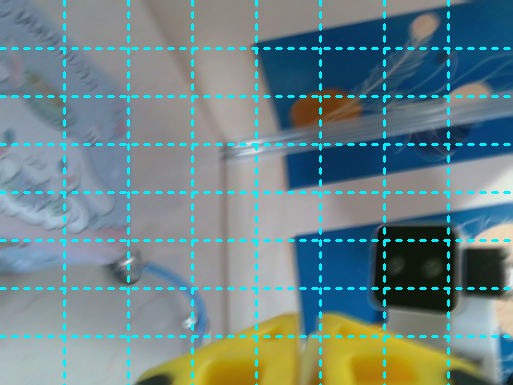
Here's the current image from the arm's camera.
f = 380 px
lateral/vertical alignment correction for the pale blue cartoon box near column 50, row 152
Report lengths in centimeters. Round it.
13 cm left, then 0 cm up

